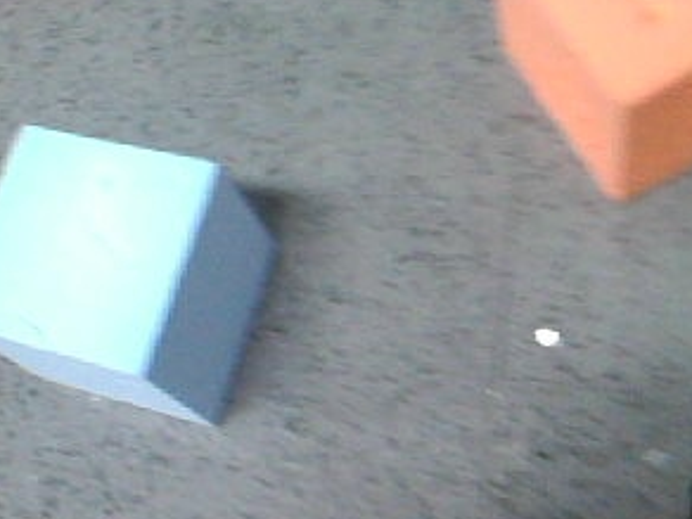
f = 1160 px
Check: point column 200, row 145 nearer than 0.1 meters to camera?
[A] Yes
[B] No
B
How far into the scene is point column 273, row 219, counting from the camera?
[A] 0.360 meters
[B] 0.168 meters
A
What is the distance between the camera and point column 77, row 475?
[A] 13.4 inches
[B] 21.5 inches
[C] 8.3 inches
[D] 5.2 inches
A
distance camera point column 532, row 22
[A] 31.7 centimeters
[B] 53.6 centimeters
A
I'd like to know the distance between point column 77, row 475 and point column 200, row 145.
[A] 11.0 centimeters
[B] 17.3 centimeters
A
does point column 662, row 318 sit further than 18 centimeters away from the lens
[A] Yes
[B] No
A
